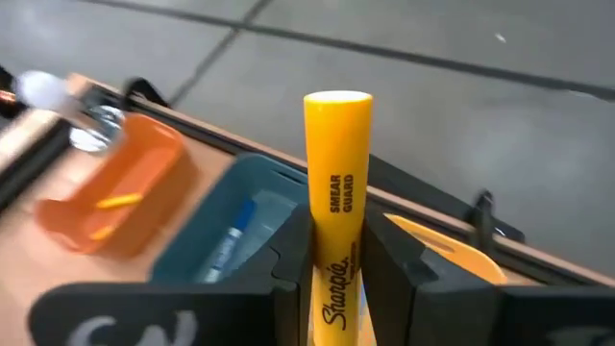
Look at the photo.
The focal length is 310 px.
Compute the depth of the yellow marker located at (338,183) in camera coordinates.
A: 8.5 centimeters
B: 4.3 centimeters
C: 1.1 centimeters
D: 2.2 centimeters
A
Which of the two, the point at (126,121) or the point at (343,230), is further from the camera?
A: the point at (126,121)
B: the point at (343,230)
A
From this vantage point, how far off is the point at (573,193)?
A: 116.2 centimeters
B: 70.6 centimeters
A
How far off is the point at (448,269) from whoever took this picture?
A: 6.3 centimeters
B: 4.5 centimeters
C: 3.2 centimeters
A
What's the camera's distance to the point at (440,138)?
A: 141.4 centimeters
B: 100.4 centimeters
A
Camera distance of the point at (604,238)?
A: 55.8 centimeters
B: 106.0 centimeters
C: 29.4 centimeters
B
